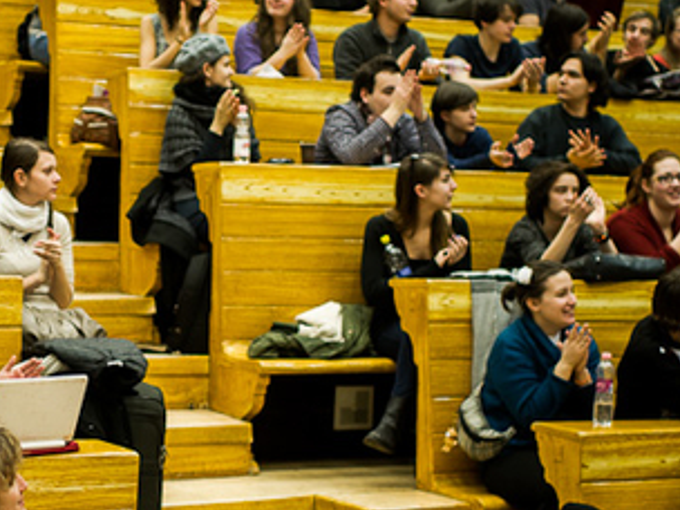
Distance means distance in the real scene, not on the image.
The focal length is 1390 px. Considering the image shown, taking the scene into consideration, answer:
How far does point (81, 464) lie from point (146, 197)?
79.9 inches

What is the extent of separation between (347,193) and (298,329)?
61 cm

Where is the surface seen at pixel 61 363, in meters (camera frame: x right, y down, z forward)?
(-0.75, 0.30, 3.72)

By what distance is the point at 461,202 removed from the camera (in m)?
5.27

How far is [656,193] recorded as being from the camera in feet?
17.0

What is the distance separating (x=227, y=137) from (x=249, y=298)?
66 centimetres

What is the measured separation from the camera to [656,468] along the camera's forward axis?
3988 millimetres

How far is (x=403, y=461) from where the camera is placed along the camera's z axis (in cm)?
494

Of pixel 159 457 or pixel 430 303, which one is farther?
pixel 430 303

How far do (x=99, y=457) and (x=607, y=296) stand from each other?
2.08 meters

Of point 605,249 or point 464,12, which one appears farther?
point 464,12

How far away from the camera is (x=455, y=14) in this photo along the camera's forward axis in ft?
22.9

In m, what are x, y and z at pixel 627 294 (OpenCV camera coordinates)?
(0.92, 0.13, 4.72)

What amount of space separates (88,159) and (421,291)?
5.74 feet

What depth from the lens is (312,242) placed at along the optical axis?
4979mm

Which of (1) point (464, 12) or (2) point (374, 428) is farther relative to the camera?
(1) point (464, 12)

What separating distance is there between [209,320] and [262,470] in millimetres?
584

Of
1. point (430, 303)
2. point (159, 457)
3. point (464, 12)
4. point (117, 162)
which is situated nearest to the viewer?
point (159, 457)

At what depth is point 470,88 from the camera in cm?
560

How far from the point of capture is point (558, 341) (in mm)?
4384

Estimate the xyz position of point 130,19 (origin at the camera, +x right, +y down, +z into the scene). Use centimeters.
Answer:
(-88, -100, 587)

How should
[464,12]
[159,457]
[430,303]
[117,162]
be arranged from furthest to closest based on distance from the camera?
[464,12], [117,162], [430,303], [159,457]

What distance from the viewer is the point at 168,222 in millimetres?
4956
